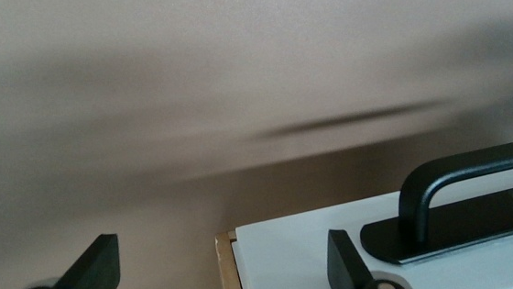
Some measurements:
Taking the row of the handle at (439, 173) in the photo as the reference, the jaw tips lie below it.
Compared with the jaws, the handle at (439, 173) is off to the right.
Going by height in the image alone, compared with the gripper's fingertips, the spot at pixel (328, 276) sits lower.
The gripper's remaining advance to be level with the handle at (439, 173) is 48 millimetres.
